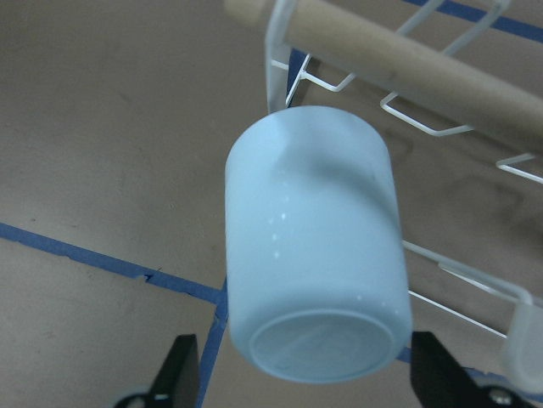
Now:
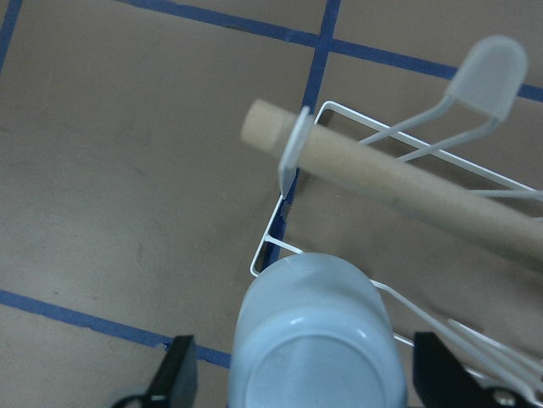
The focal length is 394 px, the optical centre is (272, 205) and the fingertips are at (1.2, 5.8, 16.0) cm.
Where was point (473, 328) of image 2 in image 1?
[464, 264]
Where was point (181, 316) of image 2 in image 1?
[163, 248]
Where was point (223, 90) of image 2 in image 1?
[214, 14]
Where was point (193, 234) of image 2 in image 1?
[178, 164]
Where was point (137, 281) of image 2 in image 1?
[119, 211]
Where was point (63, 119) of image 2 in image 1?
[44, 38]
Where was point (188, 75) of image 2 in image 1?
out of view
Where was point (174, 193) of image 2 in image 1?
[160, 121]
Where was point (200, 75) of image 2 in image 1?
out of view
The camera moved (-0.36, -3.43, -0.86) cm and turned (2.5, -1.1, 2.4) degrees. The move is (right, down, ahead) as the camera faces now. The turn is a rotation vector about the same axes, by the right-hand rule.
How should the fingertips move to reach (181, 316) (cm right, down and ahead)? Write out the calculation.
In image 1: (163, 248)
Lens distortion: small
With the camera's turn undone = (163, 248) rotated by (-2.5, 1.1, -2.4) degrees = (173, 270)
Shift in y = 270 - 316 = -46 px
Pixels from centre = 270 - 205 = 65 px
Depth = (focal length * move down - pixels from centre * move ahead) / shift = (394 * (-3.43) - 65 * (-0.86)) / (-46) = (-1351.42 - (-55.9)) / (-46) = -1295.52 / (-46) = 28.2 cm
Right of the camera = (x - centre x) * depth / focal length = (181 - 272) * 28.2 / 394 = -6.5 cm
Down from the camera = (y - centre y) * depth / focal length = (316 - 205) * 28.2 / 394 = 7.9 cm
Offset = (right, down, depth) - fingertips = (-6.5, 7.9, 28.2) - (1.2, 5.8, 16.0) = (-7.7, 2.1, 12.2) cm
Between the fingers? no
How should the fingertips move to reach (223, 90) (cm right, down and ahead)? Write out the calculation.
In image 1: (214, 14)
Lens distortion: small
With the camera's turn undone = (214, 14) rotated by (-2.5, 1.1, -2.4) degrees = (215, 38)
Shift in y = 38 - 90 = -52 px
Pixels from centre = 38 - 205 = -167 px
Depth = (focal length * move down - pixels from centre * move ahead) / shift = (394 * (-3.43) - (-167) * (-0.86)) / (-52) = (-1351.42 - 143.62) / (-52) = -1495.04 / (-52) = 28.8 cm
Right of the camera = (x - centre x) * depth / focal length = (223 - 272) * 28.8 / 394 = -3.6 cm
Down from the camera = (y - centre y) * depth / focal length = (90 - 205) * 28.8 / 394 = -8.4 cm
Offset = (right, down, depth) - fingertips = (-3.6, -8.4, 28.8) - (1.2, 5.8, 16.0) = (-4.8, -14.2, 12.8) cm
Between the fingers? no
